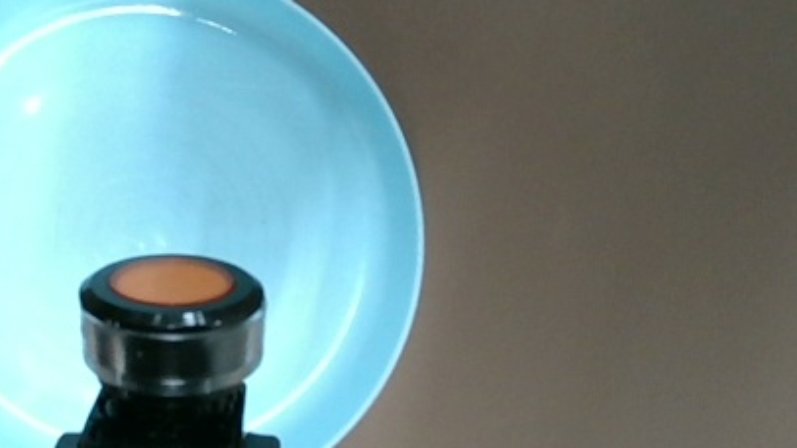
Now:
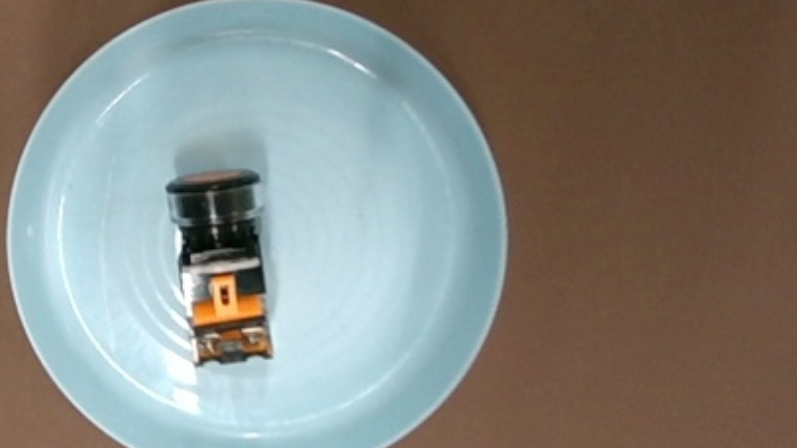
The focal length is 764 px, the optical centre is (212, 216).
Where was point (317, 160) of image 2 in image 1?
[221, 155]
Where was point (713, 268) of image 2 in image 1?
[650, 327]
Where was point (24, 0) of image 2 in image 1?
out of view
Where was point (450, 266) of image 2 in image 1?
[359, 293]
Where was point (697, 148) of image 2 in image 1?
[644, 191]
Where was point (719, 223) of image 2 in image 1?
[660, 277]
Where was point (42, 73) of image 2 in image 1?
out of view
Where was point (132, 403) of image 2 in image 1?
out of view
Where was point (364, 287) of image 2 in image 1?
hidden
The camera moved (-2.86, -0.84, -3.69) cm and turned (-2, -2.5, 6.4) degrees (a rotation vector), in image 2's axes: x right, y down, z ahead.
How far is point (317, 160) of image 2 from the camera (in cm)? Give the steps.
Same point in image 1: (221, 155)
Lens distortion: small
With the camera's turn undone = (221, 155) rotated by (2, 2.5, -6.4) degrees = (246, 126)
Disparity in x = 246 - 317 = -71 px
Pixels from centre = 246 - 212 = 34 px
Depth = (focal length * move right - pixels from centre * move ahead) / disparity = (764 * (-2.86) - 34 * (-3.69)) / (-71) = (-2185.04 - (-125.46)) / (-71) = -2059.58 / (-71) = 29.0 cm
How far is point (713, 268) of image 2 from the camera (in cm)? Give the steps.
Same point in image 1: (650, 327)
Lens distortion: small
With the camera's turn undone = (650, 327) rotated by (2, 2.5, -6.4) degrees = (702, 250)
Disparity in y = 250 - 268 = -18 px
Pixels from centre = 250 - 216 = 34 px
Depth = (focal length * move down - pixels from centre * move ahead) / disparity = (764 * (-0.84) - 34 * (-3.69)) / (-18) = (-641.76 - (-125.46)) / (-18) = -516.3 / (-18) = 28.7 cm
